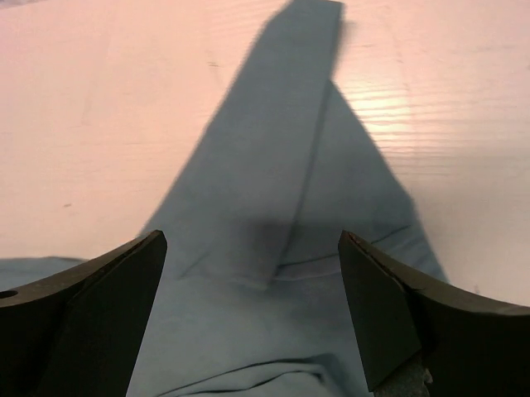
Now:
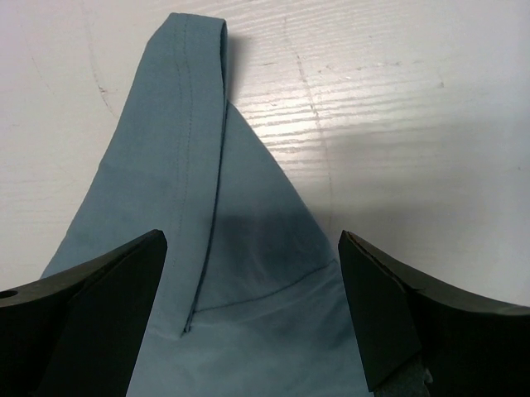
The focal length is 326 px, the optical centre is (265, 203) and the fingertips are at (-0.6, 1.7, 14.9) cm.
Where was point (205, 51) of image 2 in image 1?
[319, 31]
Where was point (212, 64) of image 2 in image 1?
[323, 44]
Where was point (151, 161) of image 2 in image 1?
[253, 127]
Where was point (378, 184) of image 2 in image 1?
[462, 156]
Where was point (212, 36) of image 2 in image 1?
[328, 18]
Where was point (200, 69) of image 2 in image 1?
[310, 47]
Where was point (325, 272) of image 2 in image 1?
[409, 231]
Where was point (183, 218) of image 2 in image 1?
[278, 178]
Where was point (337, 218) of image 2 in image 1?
[422, 184]
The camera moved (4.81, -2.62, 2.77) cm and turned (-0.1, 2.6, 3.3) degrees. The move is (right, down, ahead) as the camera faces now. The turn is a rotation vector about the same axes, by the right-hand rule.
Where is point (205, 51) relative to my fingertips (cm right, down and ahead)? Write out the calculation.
Same point in image 1: (319, 31)
Lens distortion: small
With the camera's turn undone = (319, 31) rotated by (0.1, -2.6, -3.3) degrees = (294, 29)
Disparity in x = 294 - 205 = 89 px
Pixels from centre = 294 - 265 = 29 px
Depth = (focal length * move right - pixels from centre * move ahead) / disparity = (326 * 4.81 - 29 * 2.77) / 89 = (1568.06 - 80.33) / 89 = 1487.73 / 89 = 16.7 cm
Right of the camera = (x - centre x) * depth / focal length = (205 - 265) * 16.7 / 326 = -3.1 cm
Down from the camera = (y - centre y) * depth / focal length = (51 - 203) * 16.7 / 326 = -7.8 cm
Offset = (right, down, depth) - fingertips = (-3.1, -7.8, 16.7) - (-0.6, 1.7, 14.9) = (-2.5, -9.5, 1.8) cm
Is that point where the fingertips would close? no
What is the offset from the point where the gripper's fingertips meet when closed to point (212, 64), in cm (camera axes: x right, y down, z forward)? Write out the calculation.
Same point in image 1: (323, 44)
Lens distortion: small
With the camera's turn undone = (323, 44) rotated by (0.1, -2.6, -3.3) degrees = (299, 42)
Disparity in x = 299 - 212 = 87 px
Pixels from centre = 299 - 265 = 34 px
Depth = (focal length * move right - pixels from centre * move ahead) / disparity = (326 * 4.81 - 34 * 2.77) / 87 = (1568.06 - 94.18) / 87 = 1473.88 / 87 = 16.9 cm
Right of the camera = (x - centre x) * depth / focal length = (212 - 265) * 16.9 / 326 = -2.7 cm
Down from the camera = (y - centre y) * depth / focal length = (64 - 203) * 16.9 / 326 = -7.2 cm
Offset = (right, down, depth) - fingertips = (-2.7, -7.2, 16.9) - (-0.6, 1.7, 14.9) = (-2.1, -8.9, 2.0) cm
Is that point where the fingertips would close? no
